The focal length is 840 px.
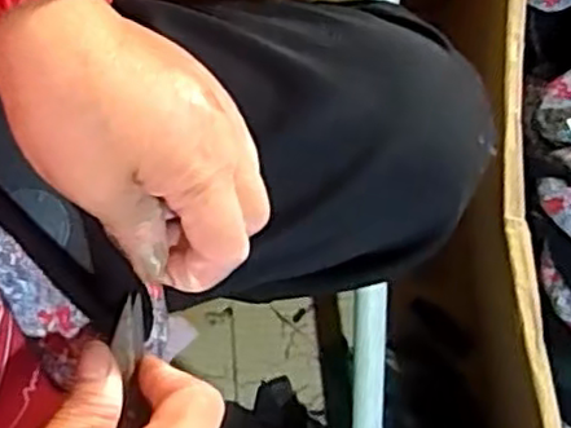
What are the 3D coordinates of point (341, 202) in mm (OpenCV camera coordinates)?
(24, -6, 389)

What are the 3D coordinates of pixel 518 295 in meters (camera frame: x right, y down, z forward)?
(0.141, 0.050, 0.554)

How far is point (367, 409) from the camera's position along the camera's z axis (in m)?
0.70

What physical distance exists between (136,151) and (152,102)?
0.73 inches

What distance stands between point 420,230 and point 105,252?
16.4 cm

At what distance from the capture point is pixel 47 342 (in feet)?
1.21

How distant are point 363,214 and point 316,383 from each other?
0.43 m

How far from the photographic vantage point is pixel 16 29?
10.99 inches

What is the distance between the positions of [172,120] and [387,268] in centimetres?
19.8

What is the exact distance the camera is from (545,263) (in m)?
0.65

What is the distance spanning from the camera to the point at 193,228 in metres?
0.32

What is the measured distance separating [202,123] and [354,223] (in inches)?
4.86

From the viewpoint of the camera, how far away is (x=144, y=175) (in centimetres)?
30.2

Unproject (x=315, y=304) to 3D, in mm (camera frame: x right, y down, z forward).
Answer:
(25, 85, 816)

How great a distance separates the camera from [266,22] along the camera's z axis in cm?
40.6

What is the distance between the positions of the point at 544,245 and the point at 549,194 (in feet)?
0.12

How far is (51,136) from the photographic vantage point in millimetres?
289

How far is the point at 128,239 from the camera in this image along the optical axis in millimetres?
331
